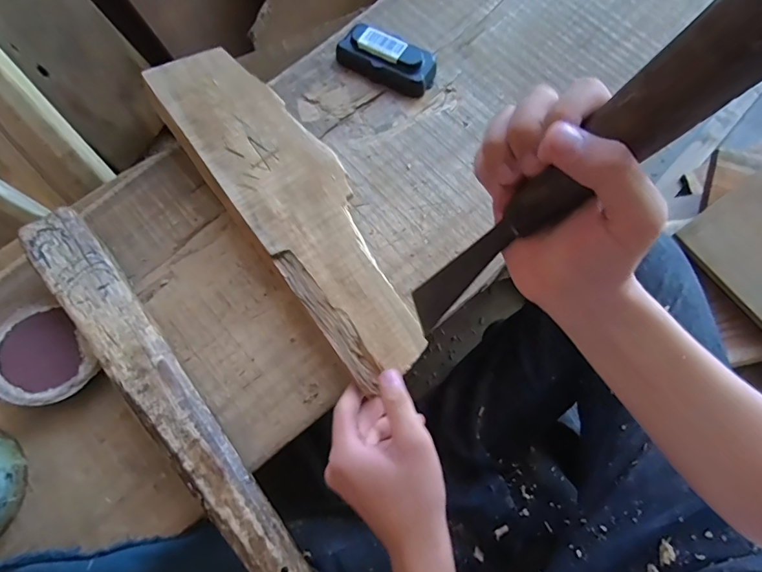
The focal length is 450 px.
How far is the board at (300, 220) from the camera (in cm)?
40.2
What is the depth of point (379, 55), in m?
0.470
